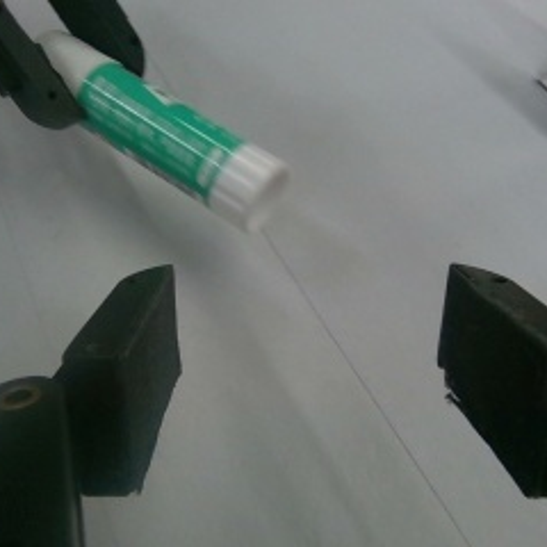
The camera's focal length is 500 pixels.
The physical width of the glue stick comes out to 0.022 meters.
